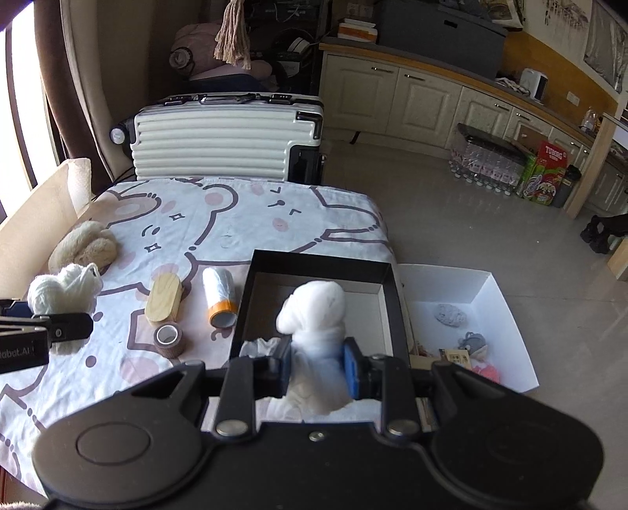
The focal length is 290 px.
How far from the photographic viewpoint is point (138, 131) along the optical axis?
55.7cm

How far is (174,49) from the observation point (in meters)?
0.604

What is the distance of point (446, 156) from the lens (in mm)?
1450

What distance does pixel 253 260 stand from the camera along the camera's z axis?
401mm

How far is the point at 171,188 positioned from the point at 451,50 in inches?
62.35

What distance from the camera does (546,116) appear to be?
3.789 ft

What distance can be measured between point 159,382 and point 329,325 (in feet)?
0.264

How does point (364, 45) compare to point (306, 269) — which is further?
point (364, 45)

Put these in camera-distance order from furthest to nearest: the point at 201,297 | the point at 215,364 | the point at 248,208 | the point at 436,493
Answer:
the point at 248,208 → the point at 201,297 → the point at 215,364 → the point at 436,493

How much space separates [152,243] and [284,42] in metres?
1.132

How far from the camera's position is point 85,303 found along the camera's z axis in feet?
0.505

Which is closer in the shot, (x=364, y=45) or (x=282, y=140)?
(x=282, y=140)

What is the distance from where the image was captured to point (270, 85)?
38.57 inches

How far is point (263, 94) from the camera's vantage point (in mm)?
657

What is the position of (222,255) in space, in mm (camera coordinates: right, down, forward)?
(-171, -27, 490)

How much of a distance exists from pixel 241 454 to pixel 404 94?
1566 millimetres

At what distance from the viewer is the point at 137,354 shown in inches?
13.25

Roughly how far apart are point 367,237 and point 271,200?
0.227 meters

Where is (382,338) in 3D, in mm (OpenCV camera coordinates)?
(90, 97, 408)

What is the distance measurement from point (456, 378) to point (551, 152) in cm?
172.6

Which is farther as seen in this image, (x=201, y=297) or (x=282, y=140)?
(x=282, y=140)

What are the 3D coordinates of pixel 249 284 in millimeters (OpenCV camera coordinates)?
(-94, 17, 381)

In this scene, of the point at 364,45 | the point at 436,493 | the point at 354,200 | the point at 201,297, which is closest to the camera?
the point at 436,493
